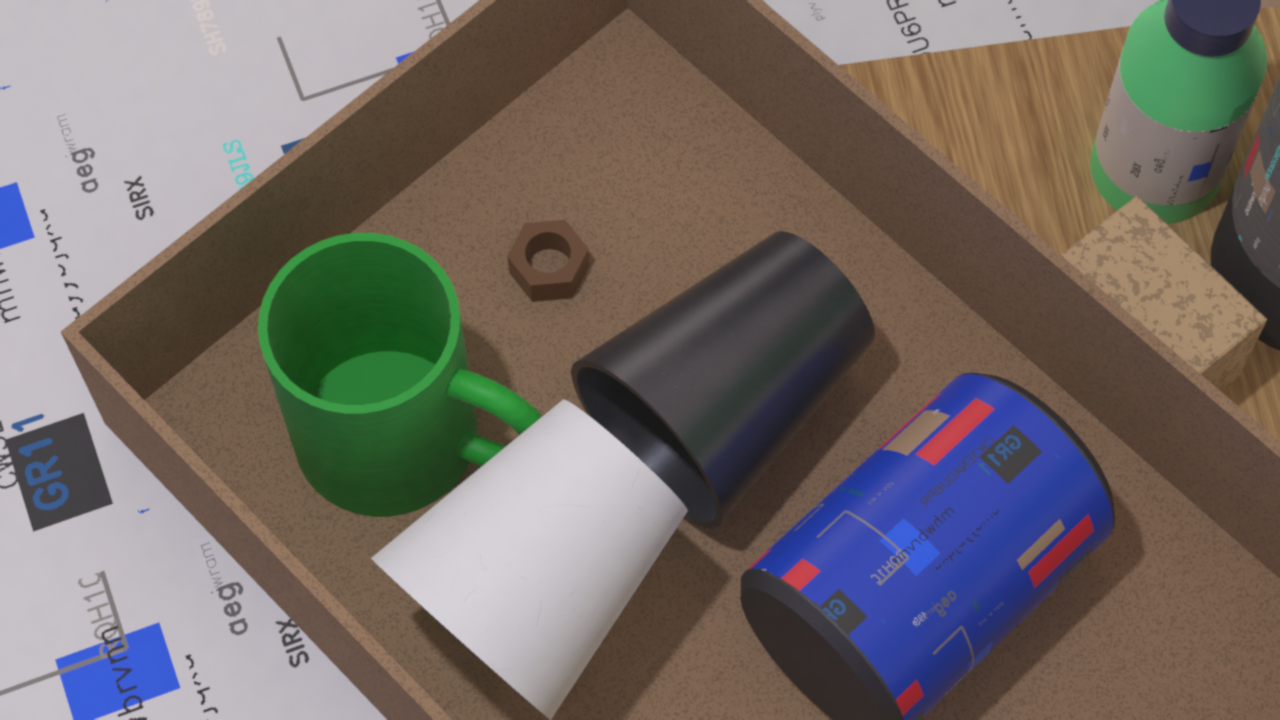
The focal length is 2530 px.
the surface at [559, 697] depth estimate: 0.799 meters.
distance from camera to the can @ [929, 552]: 0.805 meters.
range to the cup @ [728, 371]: 0.837 meters.
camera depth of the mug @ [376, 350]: 0.912 meters.
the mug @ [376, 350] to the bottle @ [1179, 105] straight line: 0.295 meters.
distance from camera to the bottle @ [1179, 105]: 0.870 meters.
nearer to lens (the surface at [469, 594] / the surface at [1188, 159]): The surface at [469, 594].
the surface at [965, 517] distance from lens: 0.810 meters.
